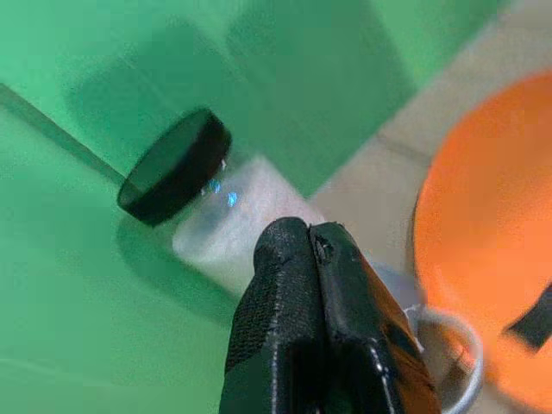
pixel (x=384, y=103) camera depth - 14.4 in
camera distance difference pixel (x=347, y=51) vs pixel (x=392, y=241) - 2.0 in
true distance pixel (x=176, y=66) to pixel (x=287, y=200) - 5.8 in
farther from viewpoint pixel (x=429, y=178) vs pixel (x=494, y=29) - pixel (x=494, y=29)
measured depth of pixel (x=176, y=66) - 11.7 in
pixel (x=287, y=200) distance from lens - 11.5 in
